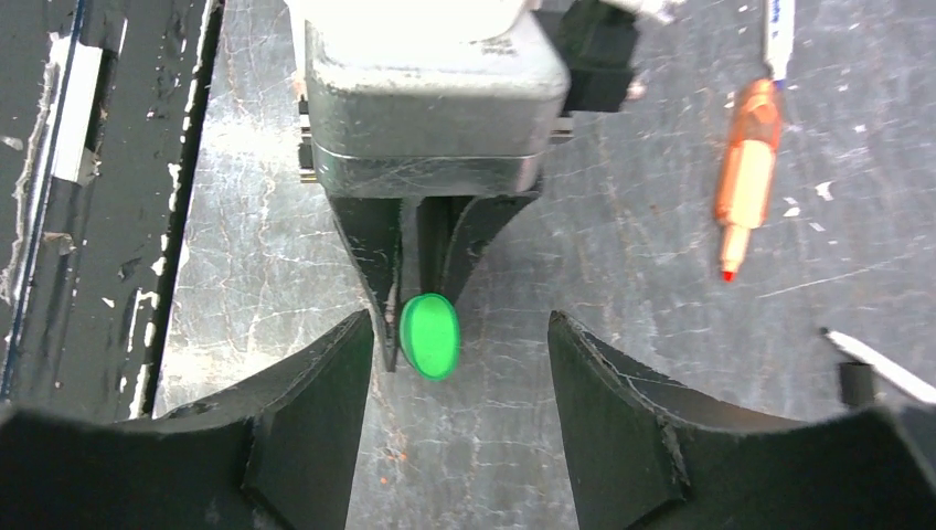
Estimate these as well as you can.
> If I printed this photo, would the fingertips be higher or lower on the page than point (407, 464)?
higher
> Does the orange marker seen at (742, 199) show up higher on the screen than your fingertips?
yes
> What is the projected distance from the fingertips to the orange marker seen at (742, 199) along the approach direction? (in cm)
11.1 centimetres
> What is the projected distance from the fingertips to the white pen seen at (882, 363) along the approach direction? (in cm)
4.5 centimetres
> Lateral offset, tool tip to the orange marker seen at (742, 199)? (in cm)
15.3 centimetres to the right
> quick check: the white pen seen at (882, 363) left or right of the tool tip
right
